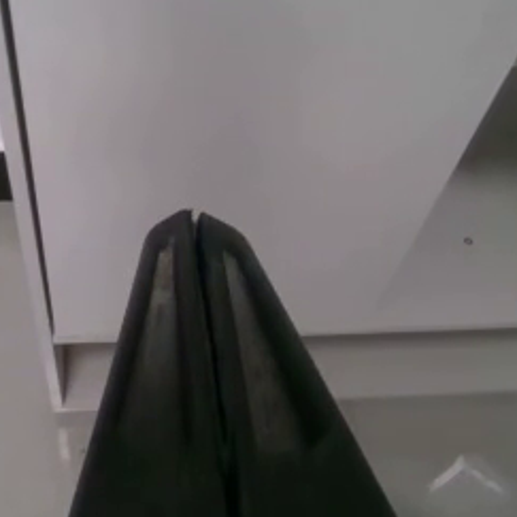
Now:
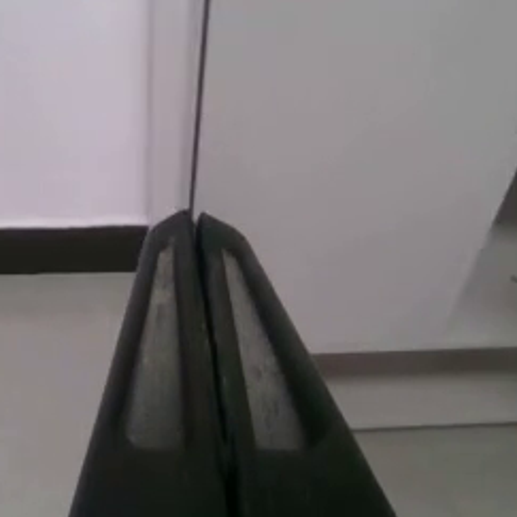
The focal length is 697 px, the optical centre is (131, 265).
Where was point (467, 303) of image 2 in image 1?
[409, 277]
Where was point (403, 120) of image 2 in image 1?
[302, 85]
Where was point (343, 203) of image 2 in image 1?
[230, 184]
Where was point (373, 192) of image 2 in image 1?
[269, 171]
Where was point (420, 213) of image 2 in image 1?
[332, 195]
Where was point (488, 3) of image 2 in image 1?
out of view
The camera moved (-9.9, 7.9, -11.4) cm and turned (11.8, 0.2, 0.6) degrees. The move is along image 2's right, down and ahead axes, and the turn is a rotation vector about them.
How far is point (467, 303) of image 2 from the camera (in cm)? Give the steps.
Match in image 1: (409, 277)
Lens distortion: small
Corrected for the turn = (409, 277) rotated by (-11.8, -0.2, -0.6) degrees = (414, 420)
Shift in y = 420 - 303 = 117 px
Pixels from centre = 420 - 265 = 155 px
Depth = (focal length × move down - pixels from centre × move ahead) / shift = (697 × 7.9 - 155 × (-11.4)) / 117 = (5506.3 - (-1767)) / 117 = 7273.3 / 117 = 62.2 cm
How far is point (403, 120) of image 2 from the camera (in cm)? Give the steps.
Match in image 1: (302, 85)
Lens distortion: small
Corrected for the turn = (302, 85) rotated by (-11.8, -0.2, -0.6) degrees = (293, 231)
Shift in y = 231 - 120 = 111 px
Pixels from centre = 231 - 265 = -34 px
Depth = (focal length × move down - pixels from centre × move ahead) / shift = (697 × 7.9 - (-34) × (-11.4)) / 111 = (5506.3 - 387.6) / 111 = 5118.7 / 111 = 46.1 cm
